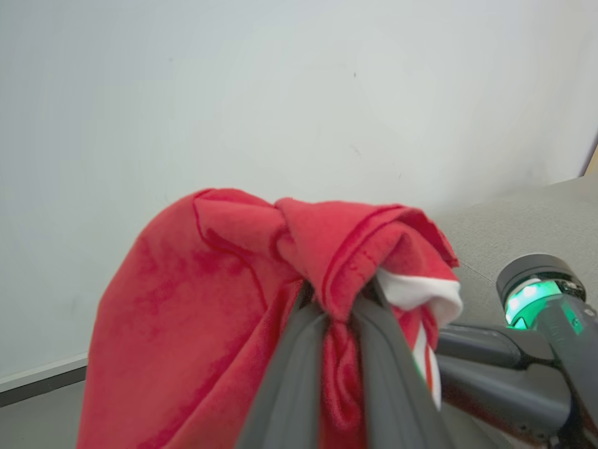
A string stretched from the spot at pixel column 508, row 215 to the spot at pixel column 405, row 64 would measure 0.409 meters.
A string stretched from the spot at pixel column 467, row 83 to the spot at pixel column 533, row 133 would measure 0.432 meters.
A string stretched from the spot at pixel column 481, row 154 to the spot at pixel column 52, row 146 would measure 1.050 meters.
